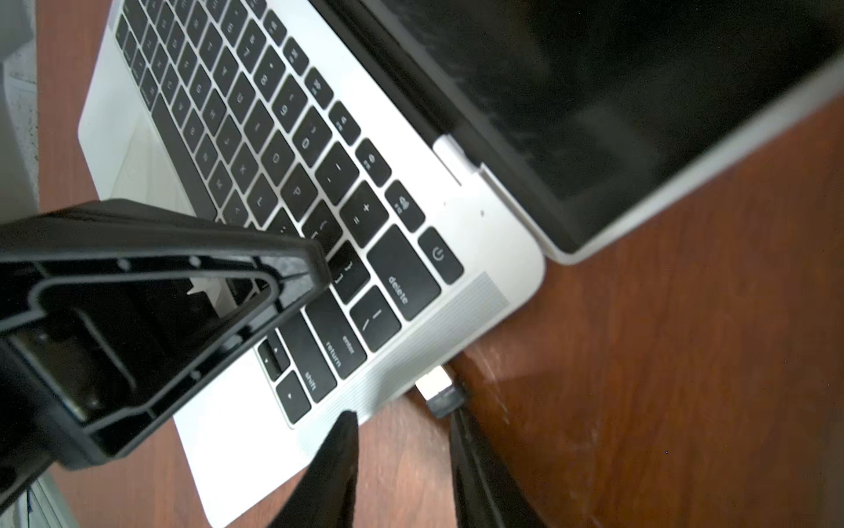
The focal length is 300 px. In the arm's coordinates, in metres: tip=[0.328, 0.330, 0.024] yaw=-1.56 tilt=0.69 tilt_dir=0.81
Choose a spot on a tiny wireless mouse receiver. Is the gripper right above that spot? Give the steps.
Tiny wireless mouse receiver: at (439, 389)
Going straight down, the gripper lands at: (429, 415)
Offset right in the picture ≈ 0.006 m
Offset up in the picture ≈ 0.012 m
Picture right, in the arm's axes = (cos(yaw), sin(yaw)) = (cos(-1.56), sin(-1.56)) = (0.011, -1.000)
Picture up, in the arm's axes = (-sin(yaw), cos(yaw)) = (1.000, 0.011)
Move = offset right · picture right + offset up · picture up = 0.006 · (0.011, -1.000) + 0.012 · (1.000, 0.011) = (0.012, -0.006) m
New position = tip + move = (0.328, 0.330) + (0.012, -0.006) = (0.340, 0.324) m
Distance to move = √(0.012² + (-0.006)²) = 0.013 m
Lined up (within 0.02 m)? 0.013 < 0.02, so yes
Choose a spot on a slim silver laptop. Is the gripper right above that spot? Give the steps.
Slim silver laptop: at (484, 214)
Going straight down, the gripper lands at: (429, 415)
Offset right in the picture ≈ 0.022 m
Offset up in the picture ≈ 0.063 m
Picture right, in the arm's axes = (cos(yaw), sin(yaw)) = (cos(-1.56), sin(-1.56)) = (0.011, -1.000)
Picture up, in the arm's axes = (-sin(yaw), cos(yaw)) = (1.000, 0.011)
Move = offset right · picture right + offset up · picture up = 0.022 · (0.011, -1.000) + 0.063 · (1.000, 0.011) = (0.063, -0.021) m
New position = tip + move = (0.328, 0.330) + (0.063, -0.021) = (0.391, 0.309) m
Distance to move = √(0.063² + (-0.021)²) = 0.066 m
Lined up (within 0.02 m)? 0.066 ≥ 0.02, so no
